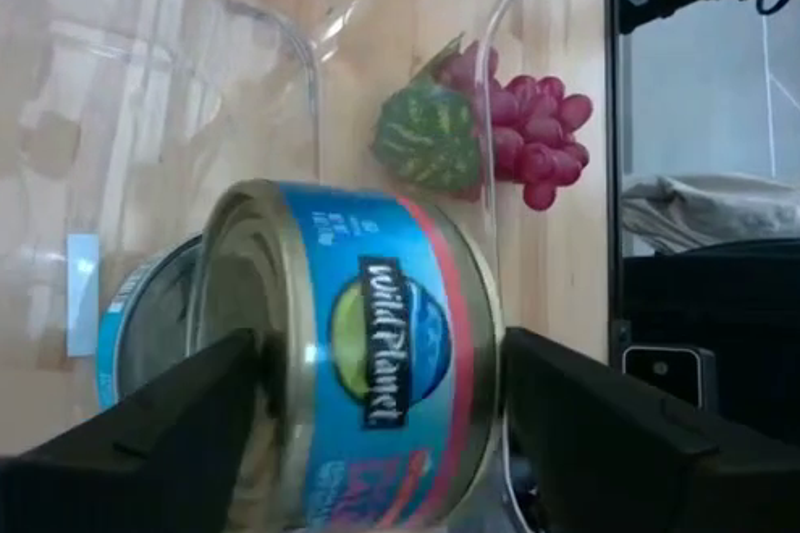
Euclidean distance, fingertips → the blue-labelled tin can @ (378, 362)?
19 mm.
